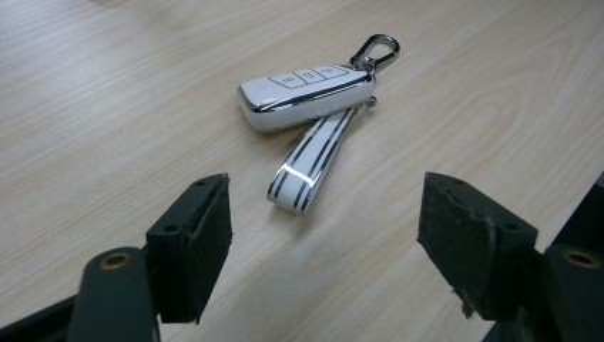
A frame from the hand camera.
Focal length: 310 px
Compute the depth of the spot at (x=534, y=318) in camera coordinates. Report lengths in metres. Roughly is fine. Approximately 0.06 m.
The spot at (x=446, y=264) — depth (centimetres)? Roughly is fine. About 8 cm from the camera.
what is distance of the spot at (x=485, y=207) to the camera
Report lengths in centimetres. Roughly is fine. Roughly 7 cm from the viewpoint.
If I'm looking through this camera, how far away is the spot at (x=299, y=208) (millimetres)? 130 mm, roughly.
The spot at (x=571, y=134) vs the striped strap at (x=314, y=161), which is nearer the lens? It looks like the striped strap at (x=314, y=161) is nearer.
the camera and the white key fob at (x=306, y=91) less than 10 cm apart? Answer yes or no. no
